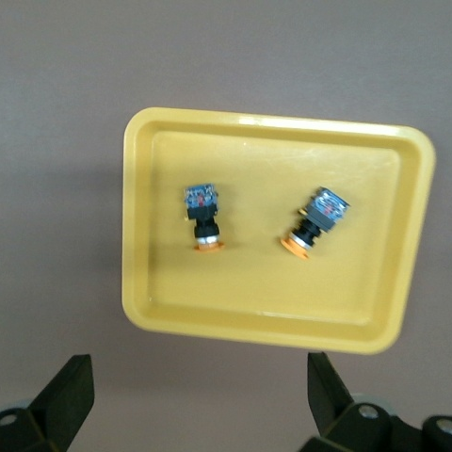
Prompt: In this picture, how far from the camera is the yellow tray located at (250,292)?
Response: 18.1 in

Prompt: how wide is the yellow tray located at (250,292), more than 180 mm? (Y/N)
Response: Y

